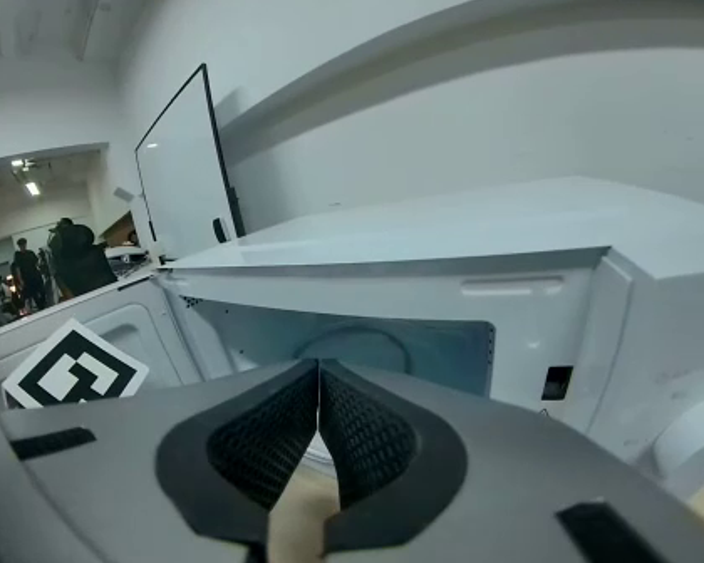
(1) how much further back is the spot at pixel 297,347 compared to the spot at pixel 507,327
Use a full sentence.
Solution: The offset in depth of the spot at pixel 297,347 relative to the spot at pixel 507,327 is 32.1 cm.
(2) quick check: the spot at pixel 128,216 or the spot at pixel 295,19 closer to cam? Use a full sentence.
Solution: Checking the spot at pixel 128,216 against the spot at pixel 295,19, the one with less depth is the spot at pixel 295,19.
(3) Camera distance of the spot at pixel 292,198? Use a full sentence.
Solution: The photo places the spot at pixel 292,198 at a depth of 115.6 cm.
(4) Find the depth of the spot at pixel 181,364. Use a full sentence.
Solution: The camera's distance to the spot at pixel 181,364 comes out to 24.7 cm.
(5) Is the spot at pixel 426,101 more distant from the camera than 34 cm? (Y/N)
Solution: Y
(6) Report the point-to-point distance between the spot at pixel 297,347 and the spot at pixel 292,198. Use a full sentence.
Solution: The distance separating the spot at pixel 297,347 and the spot at pixel 292,198 is roughly 91.3 cm.
